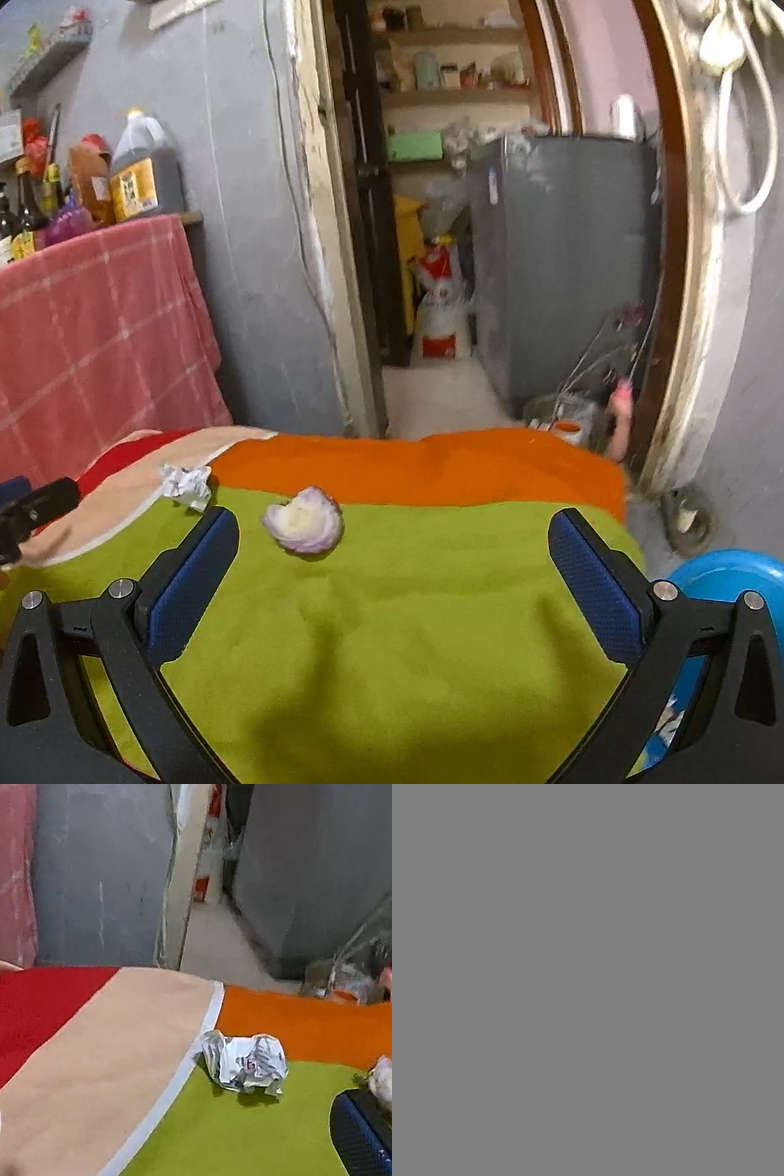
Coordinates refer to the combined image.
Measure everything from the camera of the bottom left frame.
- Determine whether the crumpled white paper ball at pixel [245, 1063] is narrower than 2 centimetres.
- no
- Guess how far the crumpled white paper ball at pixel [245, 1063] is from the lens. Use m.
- 0.202 metres
